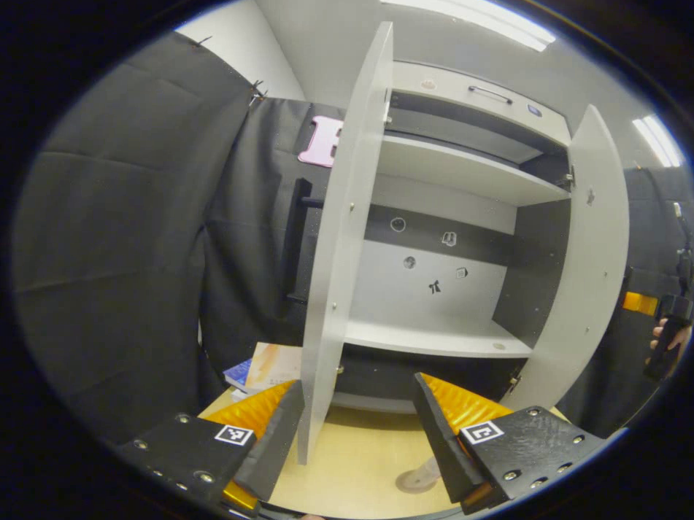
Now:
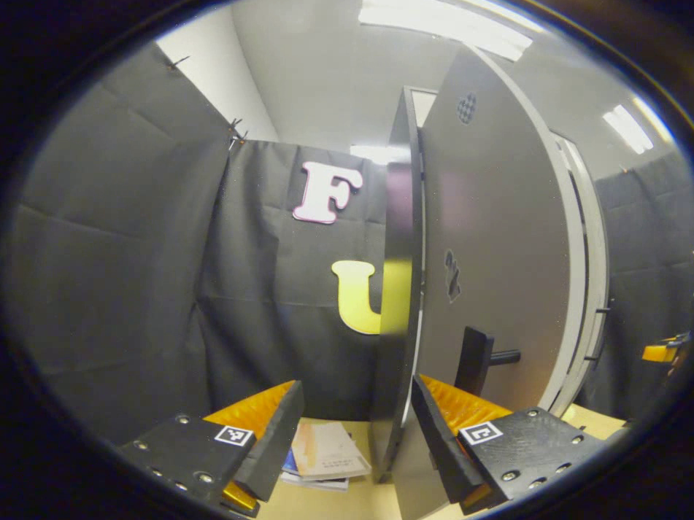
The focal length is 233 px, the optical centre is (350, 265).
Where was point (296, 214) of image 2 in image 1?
[301, 157]
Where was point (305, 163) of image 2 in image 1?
[315, 117]
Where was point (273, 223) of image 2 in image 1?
[279, 164]
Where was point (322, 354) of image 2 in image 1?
[303, 278]
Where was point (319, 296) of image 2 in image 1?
[309, 226]
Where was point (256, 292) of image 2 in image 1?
[256, 219]
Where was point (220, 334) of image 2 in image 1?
[221, 253]
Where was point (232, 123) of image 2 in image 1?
[254, 84]
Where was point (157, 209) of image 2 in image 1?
[181, 150]
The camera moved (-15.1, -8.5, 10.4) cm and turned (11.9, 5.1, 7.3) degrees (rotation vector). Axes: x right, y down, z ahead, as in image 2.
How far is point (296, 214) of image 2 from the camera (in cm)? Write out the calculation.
In image 1: (301, 157)
Lens distortion: too large to triangulate
Depth ≈ 92.0 cm
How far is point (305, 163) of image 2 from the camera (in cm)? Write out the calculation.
In image 1: (315, 117)
Lens distortion: too large to triangulate
Depth ≈ 100.4 cm
